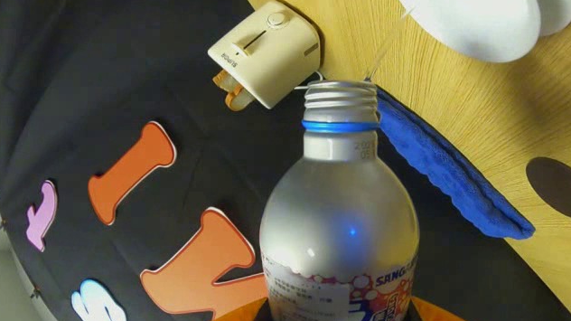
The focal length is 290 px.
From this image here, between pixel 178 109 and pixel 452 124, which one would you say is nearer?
pixel 452 124

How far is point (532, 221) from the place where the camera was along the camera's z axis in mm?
297

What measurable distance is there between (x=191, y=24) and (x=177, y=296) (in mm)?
713

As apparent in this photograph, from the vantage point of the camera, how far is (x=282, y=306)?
0.097 m

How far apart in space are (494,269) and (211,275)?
23.07 inches

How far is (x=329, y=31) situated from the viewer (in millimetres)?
421

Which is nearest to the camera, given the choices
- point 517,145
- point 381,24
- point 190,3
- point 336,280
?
point 336,280

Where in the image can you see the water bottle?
(339,253)

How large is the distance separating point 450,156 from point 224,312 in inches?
21.79

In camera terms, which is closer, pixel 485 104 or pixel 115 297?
pixel 485 104

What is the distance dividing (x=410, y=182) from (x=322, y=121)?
490 mm

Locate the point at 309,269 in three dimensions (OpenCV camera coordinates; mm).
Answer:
(7, 39, 85)

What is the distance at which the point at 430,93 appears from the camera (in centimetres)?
32.4

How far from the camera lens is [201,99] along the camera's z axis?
64.9cm

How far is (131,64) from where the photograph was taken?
614 millimetres

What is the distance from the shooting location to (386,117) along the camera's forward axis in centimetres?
46.9

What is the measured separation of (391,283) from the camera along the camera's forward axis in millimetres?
84

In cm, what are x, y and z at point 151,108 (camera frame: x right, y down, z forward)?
(-33.1, -14.9, 64.6)
